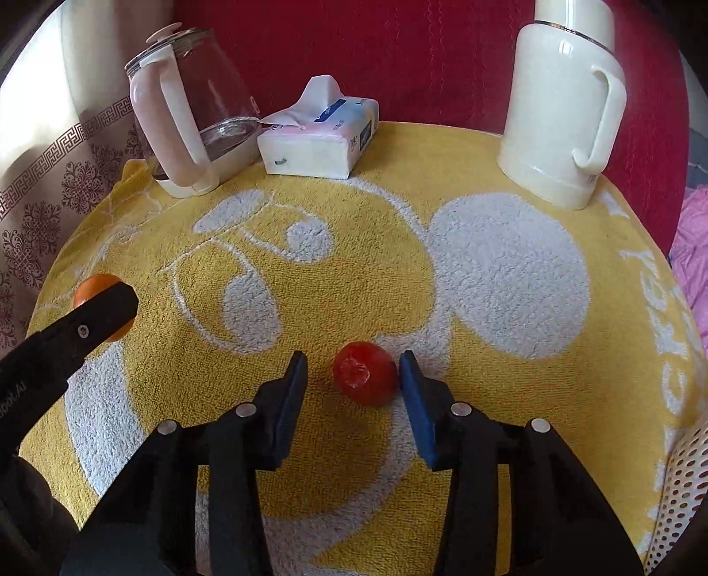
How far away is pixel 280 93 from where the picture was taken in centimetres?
54.7

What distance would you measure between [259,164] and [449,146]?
0.218m

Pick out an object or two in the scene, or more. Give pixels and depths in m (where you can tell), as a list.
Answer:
- tissue pack (319,138): 0.209 m
- glass kettle (190,115)
- towel (509,275): 0.155 m
- white perforated basket (682,488)
- white thermos jug (562,107)
- small red tomato (365,375): 0.108 m

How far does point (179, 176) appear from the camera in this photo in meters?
0.193

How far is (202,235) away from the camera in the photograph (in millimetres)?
201

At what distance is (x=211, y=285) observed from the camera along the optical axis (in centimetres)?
16.8

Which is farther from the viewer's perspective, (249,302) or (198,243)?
(198,243)

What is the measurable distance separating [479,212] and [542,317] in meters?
0.099

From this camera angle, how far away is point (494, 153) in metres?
0.260

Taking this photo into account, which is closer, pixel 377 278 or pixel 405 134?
pixel 377 278

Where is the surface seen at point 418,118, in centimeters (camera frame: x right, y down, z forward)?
(15.9, -40.3, 53.1)

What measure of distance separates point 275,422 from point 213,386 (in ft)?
0.250

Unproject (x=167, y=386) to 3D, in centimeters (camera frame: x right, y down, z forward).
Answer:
(-10.9, 5.7, 12.9)

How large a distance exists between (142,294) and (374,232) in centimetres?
18.5

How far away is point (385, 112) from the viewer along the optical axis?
1.771 feet

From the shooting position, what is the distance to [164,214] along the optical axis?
24.0 centimetres

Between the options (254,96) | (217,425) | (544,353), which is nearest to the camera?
(217,425)

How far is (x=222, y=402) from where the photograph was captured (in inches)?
4.85
